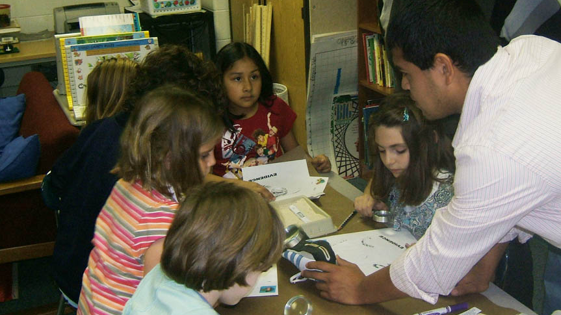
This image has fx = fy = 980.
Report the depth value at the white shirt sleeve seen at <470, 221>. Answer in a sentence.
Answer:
The distance from the camera to the white shirt sleeve seen at <470, 221> is 204.6 centimetres.
